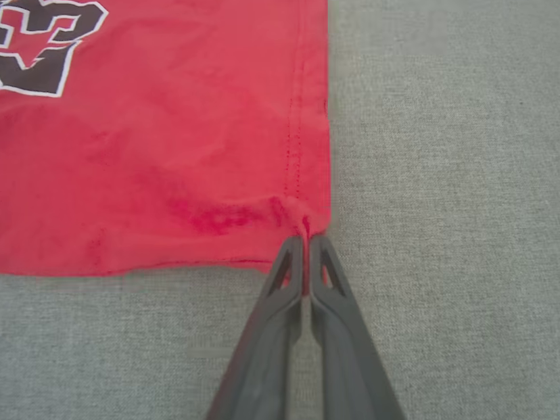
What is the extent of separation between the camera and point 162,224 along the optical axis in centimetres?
16.2

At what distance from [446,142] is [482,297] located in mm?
82

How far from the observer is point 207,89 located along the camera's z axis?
7.61 inches

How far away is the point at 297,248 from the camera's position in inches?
3.89

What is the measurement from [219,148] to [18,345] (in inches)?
4.80

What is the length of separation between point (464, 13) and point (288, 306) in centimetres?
24.9

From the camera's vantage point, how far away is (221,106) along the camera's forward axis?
0.187 meters

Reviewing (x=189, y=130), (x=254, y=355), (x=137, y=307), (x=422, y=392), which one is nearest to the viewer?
(x=254, y=355)

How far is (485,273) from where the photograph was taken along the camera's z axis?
5.43 inches

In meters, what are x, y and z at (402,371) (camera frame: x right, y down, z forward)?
(0.050, 0.066, 0.125)

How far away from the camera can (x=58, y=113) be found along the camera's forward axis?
0.622 feet

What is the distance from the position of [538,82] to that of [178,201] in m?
0.218

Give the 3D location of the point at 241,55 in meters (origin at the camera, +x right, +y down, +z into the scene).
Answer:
(-0.022, -0.089, 0.204)

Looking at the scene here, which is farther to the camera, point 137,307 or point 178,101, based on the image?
point 178,101

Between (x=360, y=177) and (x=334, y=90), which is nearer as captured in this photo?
(x=360, y=177)

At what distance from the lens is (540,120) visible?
0.174 meters

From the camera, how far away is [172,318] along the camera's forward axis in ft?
0.465
